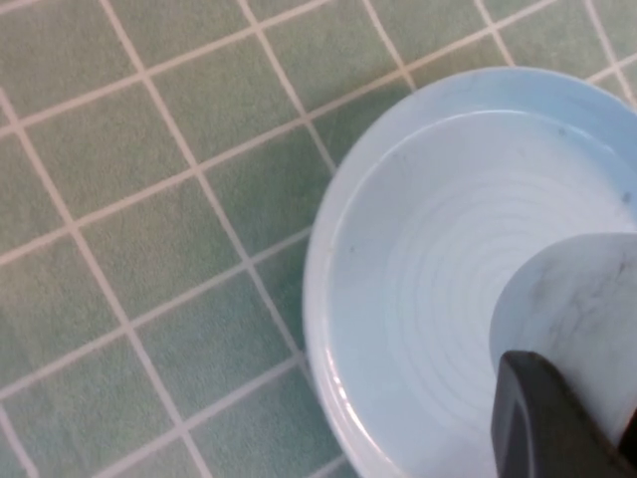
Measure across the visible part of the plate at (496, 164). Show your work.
Real size ≈ 18.0 cm
Opposite edges: (344, 448), (559, 75)
Size in the image = √((559 - 344)² + (448 - 75)²) = 431 px
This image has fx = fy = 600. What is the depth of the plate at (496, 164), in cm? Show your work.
Depth = focal length · real size / size in the image = 600 · 18.0 / 431 = 25.1 cm
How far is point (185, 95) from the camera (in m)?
0.25
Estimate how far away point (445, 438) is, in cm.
24.6
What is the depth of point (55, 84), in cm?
23.7
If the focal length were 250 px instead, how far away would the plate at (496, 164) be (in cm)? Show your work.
Depth = focal length · real size / size in the image = 250 · 18.0 / 431 = 10.4 cm
